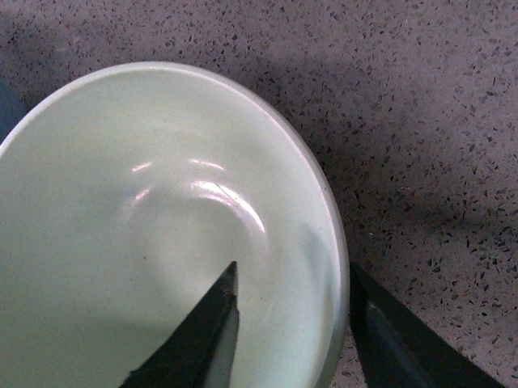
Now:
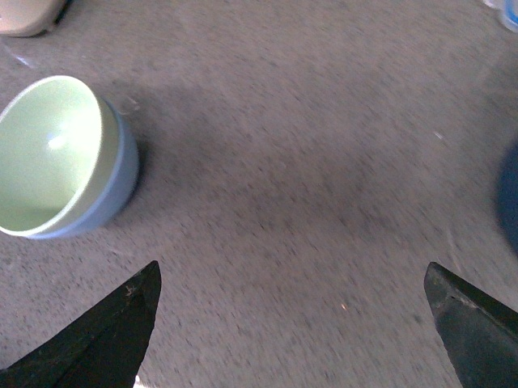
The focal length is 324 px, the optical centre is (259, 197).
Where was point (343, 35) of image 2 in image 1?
out of view
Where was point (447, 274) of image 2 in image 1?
on the gripper
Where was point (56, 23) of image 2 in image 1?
out of view
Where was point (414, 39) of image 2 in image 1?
out of view
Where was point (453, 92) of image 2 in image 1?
out of view
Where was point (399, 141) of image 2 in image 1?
out of view
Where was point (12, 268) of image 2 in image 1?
out of view
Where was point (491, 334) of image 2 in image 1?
on the gripper
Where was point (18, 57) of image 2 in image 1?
out of view
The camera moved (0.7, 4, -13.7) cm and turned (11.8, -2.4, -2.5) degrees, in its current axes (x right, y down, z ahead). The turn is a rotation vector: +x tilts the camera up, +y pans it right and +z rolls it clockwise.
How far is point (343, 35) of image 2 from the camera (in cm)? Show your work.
In image 1: out of view, so can't triangulate
Depth by eye ~ 30.1 cm
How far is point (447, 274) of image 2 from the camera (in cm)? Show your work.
In image 1: it moves with the camera, so can't triangulate
Depth by eye ~ 9.3 cm
